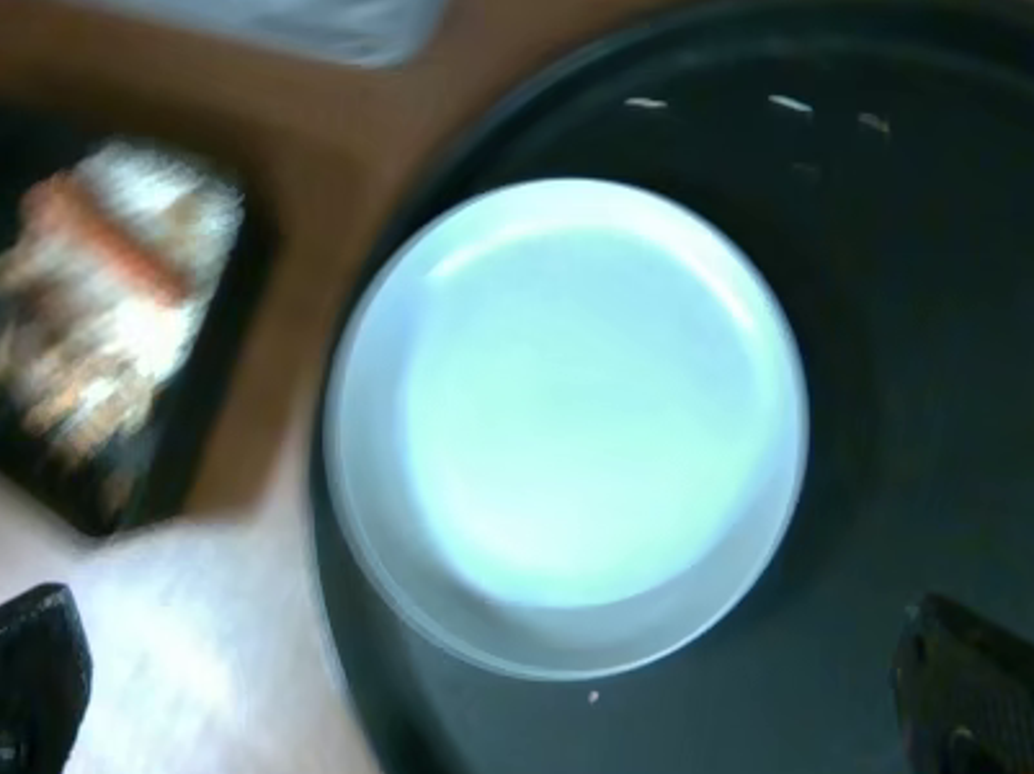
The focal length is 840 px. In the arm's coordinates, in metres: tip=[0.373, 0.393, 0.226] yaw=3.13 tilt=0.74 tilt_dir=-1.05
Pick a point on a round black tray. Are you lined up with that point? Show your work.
Round black tray: pixel (1014, 210)
Where the gripper would land if lowered vertically: (748, 535)
Gap right in the image ≈ 0.093 m
Gap up in the image ≈ 0.108 m
Image right, in the arm's axes = (cos(yaw), sin(yaw)) = (cos(3.13), sin(3.13)) = (-1.000, 0.012)
Image up, in the arm's axes = (-sin(yaw), cos(yaw)) = (-0.012, -1.000)
Move = gap right × image right + gap up × image up = 0.093 × (-1.000, 0.012) + 0.108 × (-0.012, -1.000) = (-0.094, -0.107) m
Target = tip + move = (0.373, 0.393) + (-0.094, -0.107) = (0.279, 0.286) m
Distance to move = √((-0.094)² + (-0.107)²) = 0.142 m
Lined up (within 0.02 m)? 0.142 ≥ 0.02, so no
